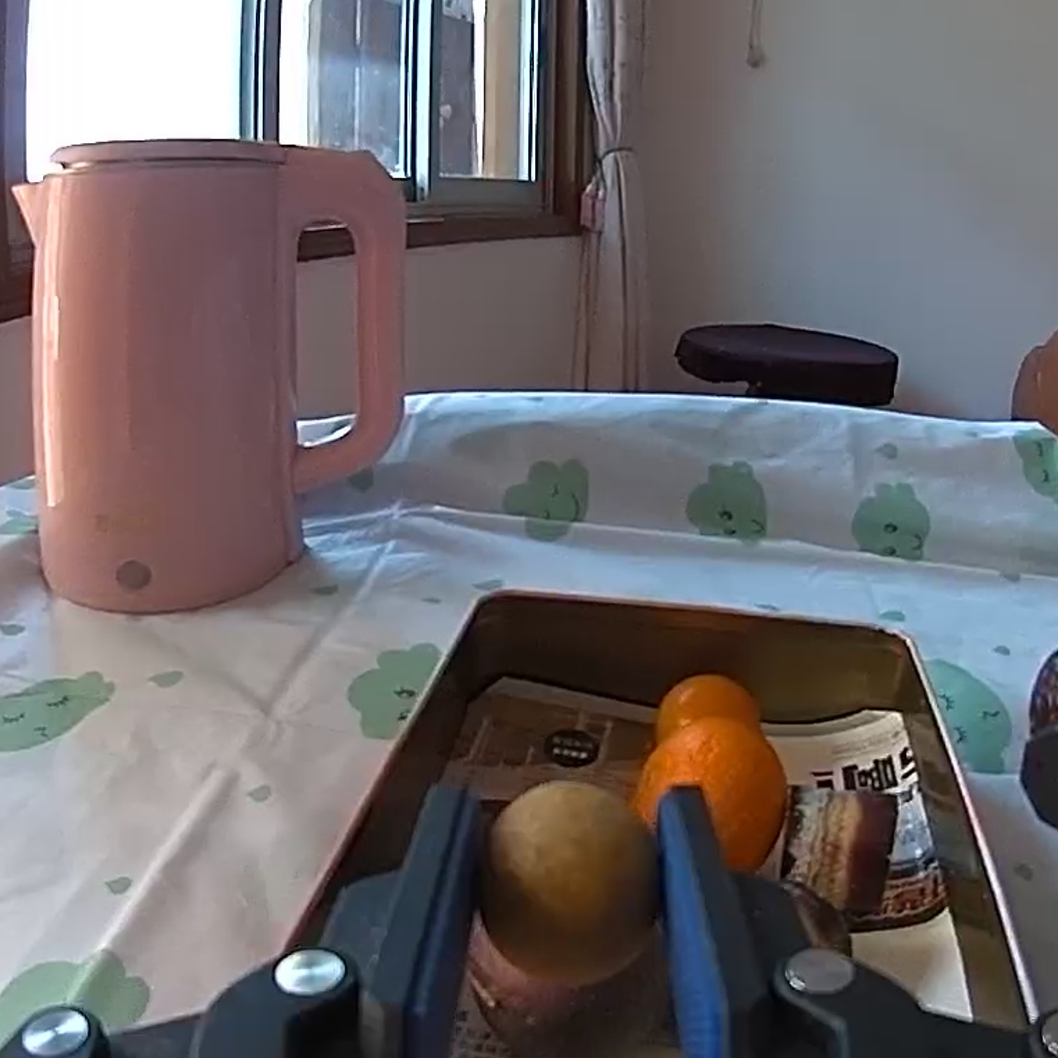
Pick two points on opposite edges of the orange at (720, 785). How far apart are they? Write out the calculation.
Physical size ≈ 3.9 cm
Edges: (653, 750), (783, 818)
Size in the image = √((783 − 653)² + (818 − 750)²) = 147 px
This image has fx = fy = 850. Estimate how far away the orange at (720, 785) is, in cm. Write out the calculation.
Distance from the camera = focal length × physical size ÷ size in the image = 850 × 3.9 ÷ 147 = 22.6 cm
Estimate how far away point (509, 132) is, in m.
2.09
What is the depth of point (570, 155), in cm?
217.7
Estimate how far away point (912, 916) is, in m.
0.21
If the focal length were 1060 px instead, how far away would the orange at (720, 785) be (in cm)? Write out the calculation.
Distance from the camera = focal length × physical size ÷ size in the image = 1060 × 3.9 ÷ 147 = 28.1 cm
